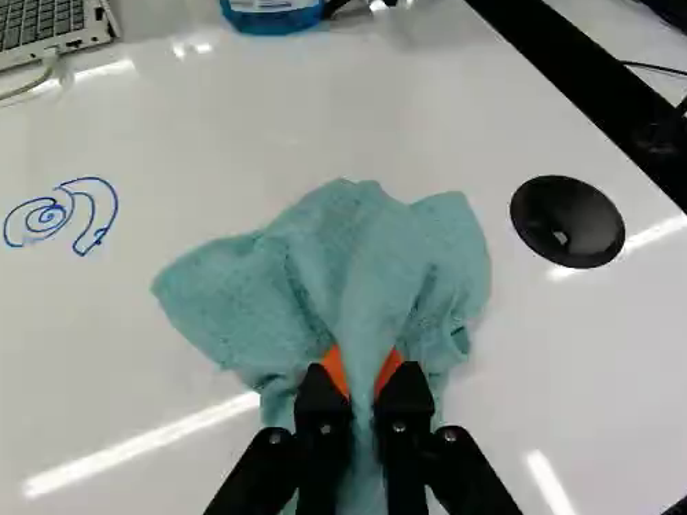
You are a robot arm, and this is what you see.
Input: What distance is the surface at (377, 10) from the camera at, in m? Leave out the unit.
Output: 0.415
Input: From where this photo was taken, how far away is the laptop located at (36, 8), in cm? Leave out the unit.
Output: 40.7
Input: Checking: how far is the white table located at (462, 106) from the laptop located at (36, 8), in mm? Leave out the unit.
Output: 485
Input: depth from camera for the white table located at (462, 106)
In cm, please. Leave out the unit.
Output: 32.6
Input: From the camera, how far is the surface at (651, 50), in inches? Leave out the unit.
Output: 14.2
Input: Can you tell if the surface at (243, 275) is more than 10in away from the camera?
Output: no
